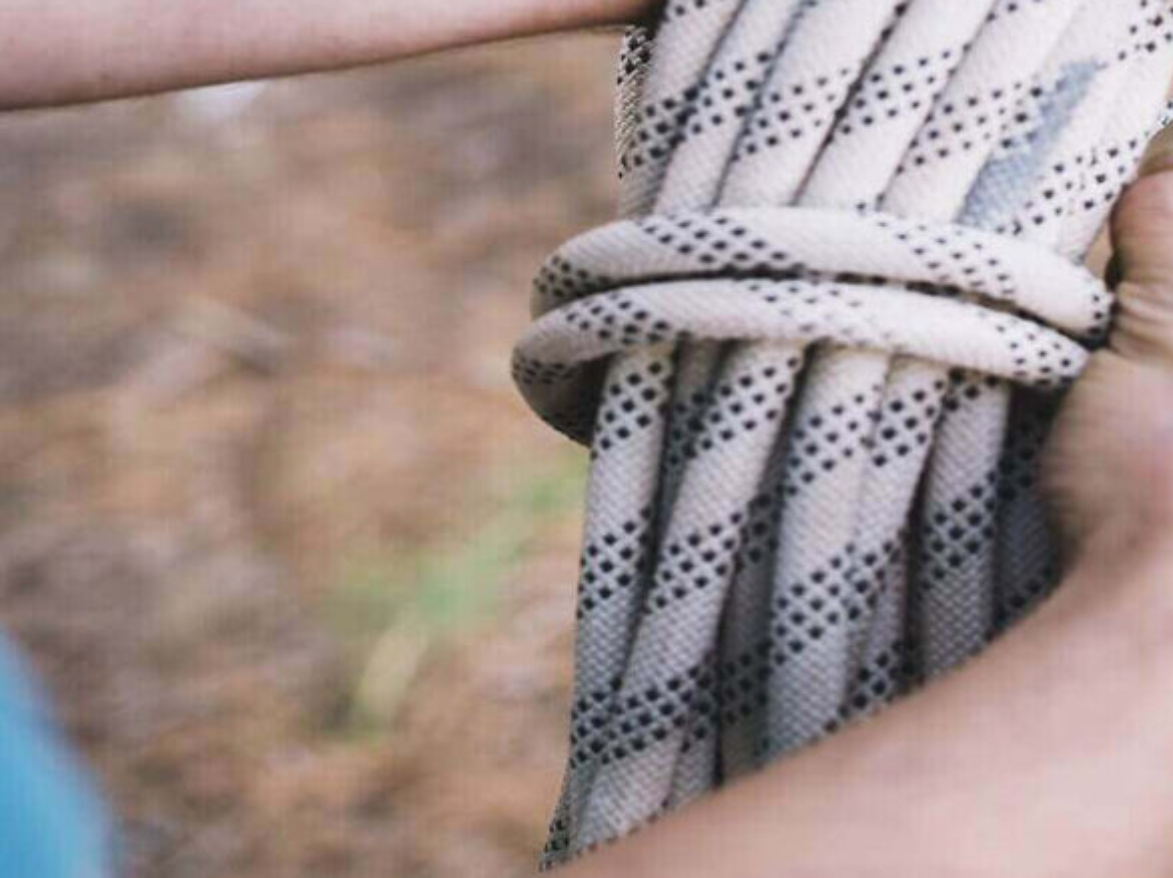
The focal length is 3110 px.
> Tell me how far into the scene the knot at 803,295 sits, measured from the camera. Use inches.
19.2 inches
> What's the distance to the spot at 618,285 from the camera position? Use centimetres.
50.8 centimetres
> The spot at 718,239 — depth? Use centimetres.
49.4 centimetres
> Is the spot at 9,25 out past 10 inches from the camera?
Yes
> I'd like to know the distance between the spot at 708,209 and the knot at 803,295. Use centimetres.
2.6 centimetres
